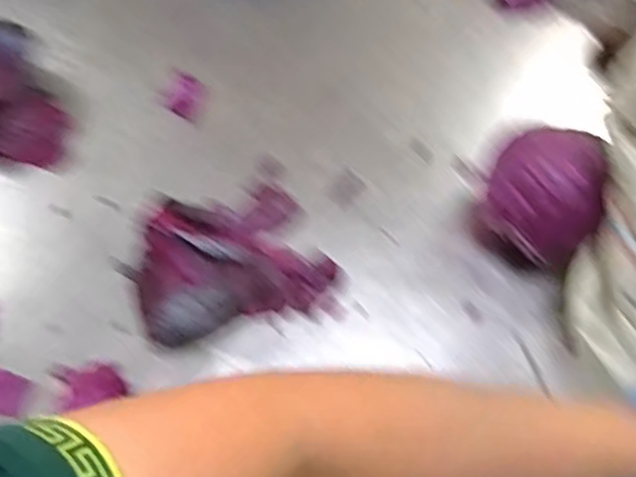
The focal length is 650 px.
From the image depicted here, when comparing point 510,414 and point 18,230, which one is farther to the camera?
point 18,230

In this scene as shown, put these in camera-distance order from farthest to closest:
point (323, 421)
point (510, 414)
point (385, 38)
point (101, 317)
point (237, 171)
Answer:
point (385, 38), point (237, 171), point (101, 317), point (510, 414), point (323, 421)

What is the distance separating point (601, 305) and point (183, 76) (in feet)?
1.505

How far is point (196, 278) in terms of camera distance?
56.0 cm

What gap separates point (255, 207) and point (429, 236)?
0.556 feet

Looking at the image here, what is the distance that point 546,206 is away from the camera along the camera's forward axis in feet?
1.779

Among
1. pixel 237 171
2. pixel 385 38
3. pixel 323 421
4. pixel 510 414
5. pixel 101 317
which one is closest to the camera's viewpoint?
pixel 323 421

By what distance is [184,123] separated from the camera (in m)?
0.675

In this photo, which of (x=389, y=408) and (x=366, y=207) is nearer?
(x=389, y=408)

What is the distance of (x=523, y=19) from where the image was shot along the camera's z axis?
0.753 m

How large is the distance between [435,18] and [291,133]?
0.232 m

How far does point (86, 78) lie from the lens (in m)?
0.693

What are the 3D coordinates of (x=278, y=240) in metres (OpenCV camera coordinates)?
(-0.037, 0.002, 0.614)

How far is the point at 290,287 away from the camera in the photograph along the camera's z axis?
596 mm

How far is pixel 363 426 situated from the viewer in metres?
0.292

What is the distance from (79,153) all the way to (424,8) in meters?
0.423

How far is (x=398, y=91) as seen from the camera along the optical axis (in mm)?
709

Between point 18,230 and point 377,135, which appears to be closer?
point 18,230

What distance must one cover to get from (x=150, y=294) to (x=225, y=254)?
72 millimetres

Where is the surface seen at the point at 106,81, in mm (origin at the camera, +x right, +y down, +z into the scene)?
(-227, -168, 697)

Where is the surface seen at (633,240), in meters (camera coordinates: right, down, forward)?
(0.237, 0.002, 0.490)

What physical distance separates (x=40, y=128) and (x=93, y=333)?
0.745ft

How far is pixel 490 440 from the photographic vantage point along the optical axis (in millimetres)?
321
